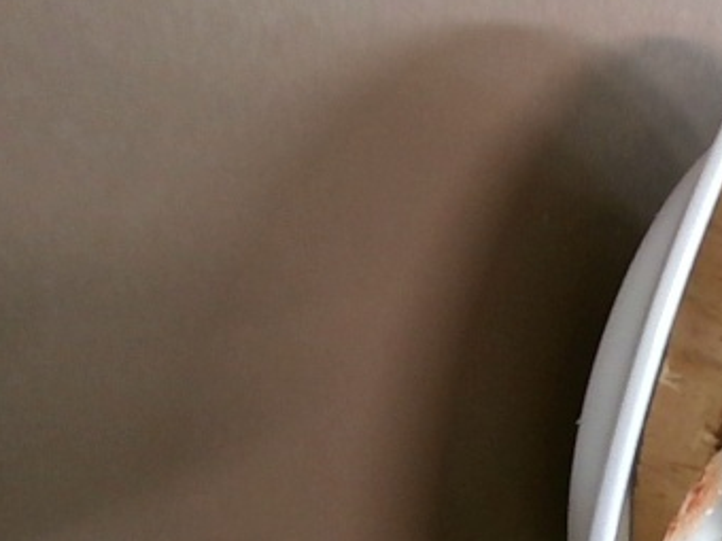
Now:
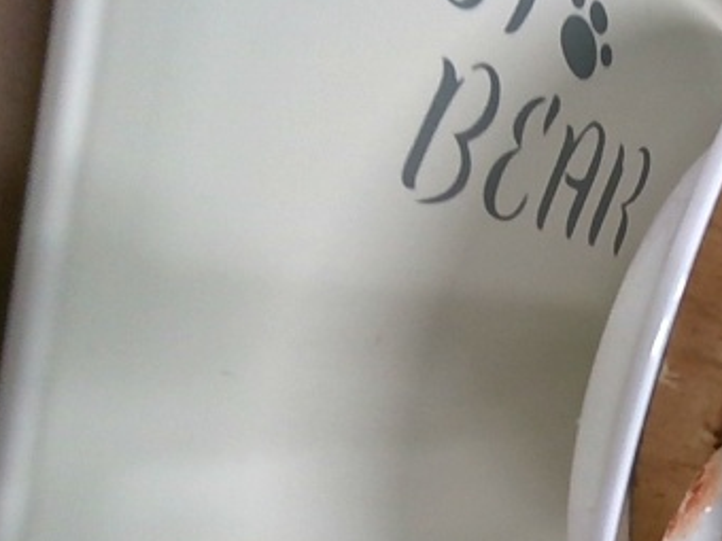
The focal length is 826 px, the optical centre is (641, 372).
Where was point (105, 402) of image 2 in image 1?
out of view
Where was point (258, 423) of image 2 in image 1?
out of view
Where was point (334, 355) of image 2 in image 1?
out of view
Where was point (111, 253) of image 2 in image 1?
out of view
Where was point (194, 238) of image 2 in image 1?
out of view
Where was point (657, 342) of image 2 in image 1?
moved
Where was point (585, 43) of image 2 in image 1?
out of view
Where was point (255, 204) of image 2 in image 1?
out of view
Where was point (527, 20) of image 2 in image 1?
out of view
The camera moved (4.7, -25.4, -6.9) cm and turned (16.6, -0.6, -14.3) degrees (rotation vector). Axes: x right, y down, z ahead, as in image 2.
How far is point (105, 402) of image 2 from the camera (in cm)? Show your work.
Match in image 1: out of view, so can't triangulate
Depth ≈ 11.5 cm
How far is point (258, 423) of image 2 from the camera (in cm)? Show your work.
Match in image 1: out of view, so can't triangulate
Depth ≈ 13.6 cm
